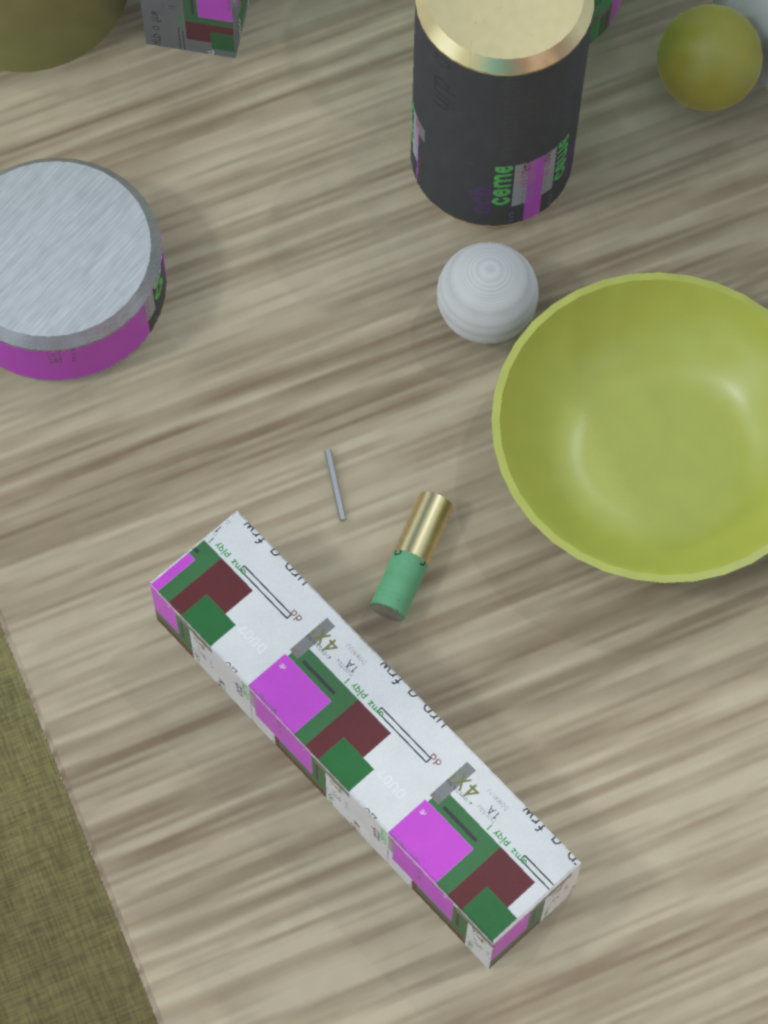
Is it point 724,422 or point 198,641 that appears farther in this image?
point 724,422

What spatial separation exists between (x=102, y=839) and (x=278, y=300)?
231 mm

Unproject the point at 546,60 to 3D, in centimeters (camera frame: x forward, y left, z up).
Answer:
(98.0, -5.9, 16.4)

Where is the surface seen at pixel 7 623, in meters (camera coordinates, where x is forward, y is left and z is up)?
(1.021, 0.143, -0.042)

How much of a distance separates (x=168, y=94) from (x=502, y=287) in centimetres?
17.7

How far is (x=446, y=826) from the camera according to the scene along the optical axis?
950mm

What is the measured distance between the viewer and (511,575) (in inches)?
40.53

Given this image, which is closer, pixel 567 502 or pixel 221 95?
pixel 567 502

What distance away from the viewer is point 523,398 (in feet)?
3.402

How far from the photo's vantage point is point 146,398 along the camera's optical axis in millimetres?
1058

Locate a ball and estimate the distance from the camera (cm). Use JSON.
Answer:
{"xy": [487, 293], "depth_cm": 103.4}

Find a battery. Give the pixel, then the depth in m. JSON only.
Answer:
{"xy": [411, 556], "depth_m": 1.017}

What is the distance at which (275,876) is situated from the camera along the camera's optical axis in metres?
0.983

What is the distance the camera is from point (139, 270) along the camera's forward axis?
1.040 m

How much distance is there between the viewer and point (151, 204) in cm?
109.1

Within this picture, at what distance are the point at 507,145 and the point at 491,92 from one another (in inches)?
1.51

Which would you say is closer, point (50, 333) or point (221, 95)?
point (50, 333)

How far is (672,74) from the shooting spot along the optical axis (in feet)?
3.556

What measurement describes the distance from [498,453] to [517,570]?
4.8 centimetres
